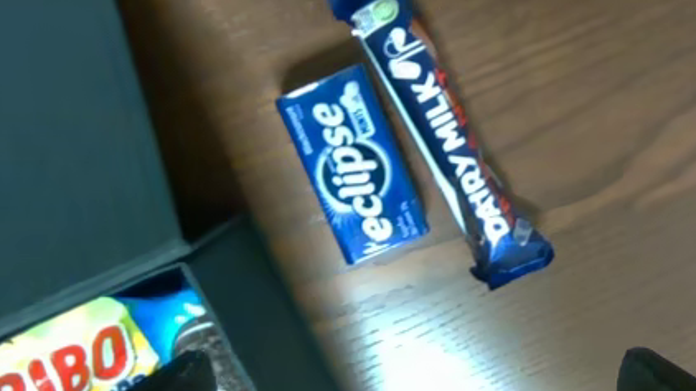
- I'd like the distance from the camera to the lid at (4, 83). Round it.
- ~19 centimetres.
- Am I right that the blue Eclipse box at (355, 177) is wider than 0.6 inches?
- Yes.
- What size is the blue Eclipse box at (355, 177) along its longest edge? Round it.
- ~8 centimetres.
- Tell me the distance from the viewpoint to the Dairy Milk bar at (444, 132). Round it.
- ~22 centimetres.
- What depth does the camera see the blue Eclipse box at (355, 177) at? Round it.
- ~22 centimetres.
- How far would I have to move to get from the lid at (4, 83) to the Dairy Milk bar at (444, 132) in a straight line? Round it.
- ~16 centimetres.
